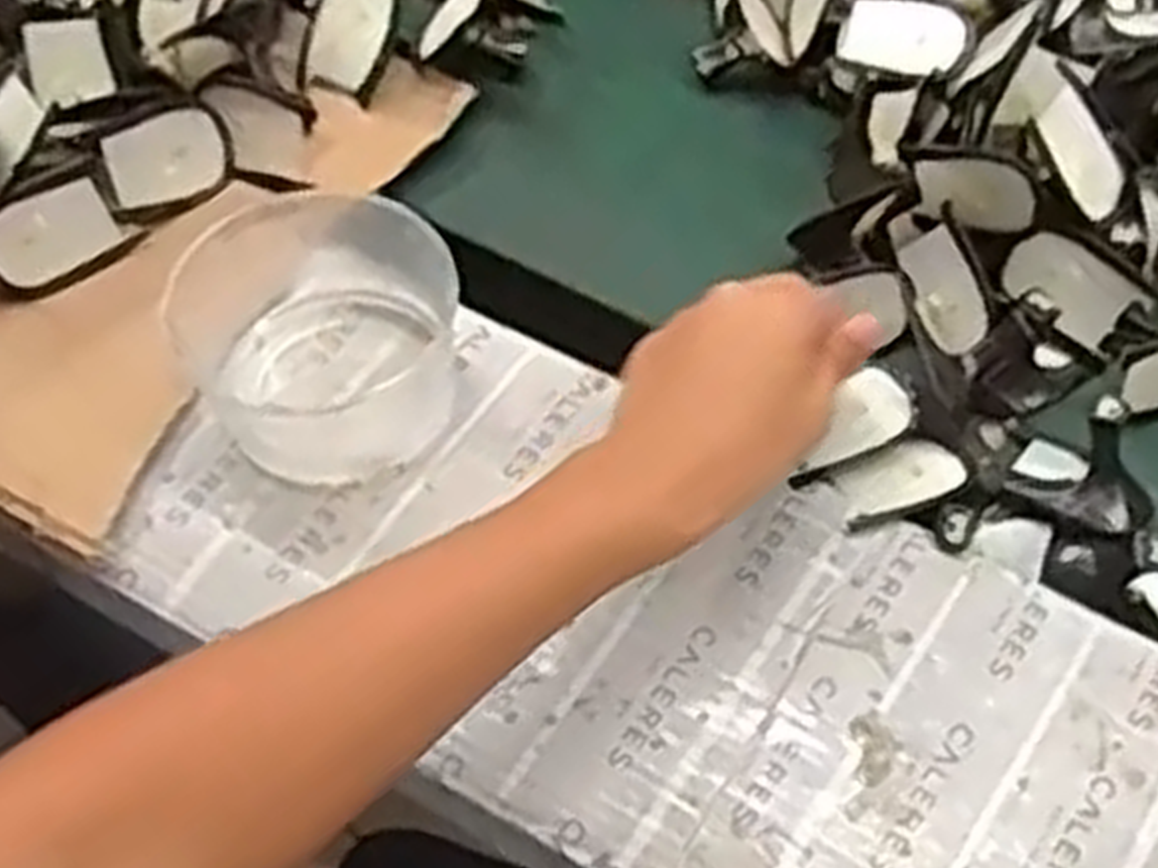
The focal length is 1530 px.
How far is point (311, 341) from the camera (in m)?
0.626
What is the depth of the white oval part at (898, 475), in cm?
65.9
